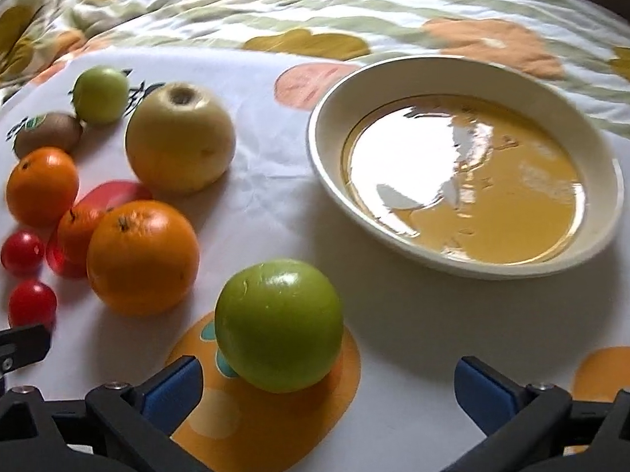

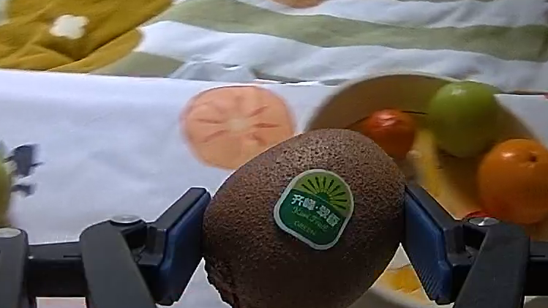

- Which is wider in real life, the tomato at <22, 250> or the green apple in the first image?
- The green apple
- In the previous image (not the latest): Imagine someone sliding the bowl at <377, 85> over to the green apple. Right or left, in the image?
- Left
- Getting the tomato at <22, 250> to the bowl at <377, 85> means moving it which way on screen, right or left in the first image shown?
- Right
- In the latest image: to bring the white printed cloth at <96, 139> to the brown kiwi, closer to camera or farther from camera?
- Closer
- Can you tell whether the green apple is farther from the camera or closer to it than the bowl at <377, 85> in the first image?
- Closer
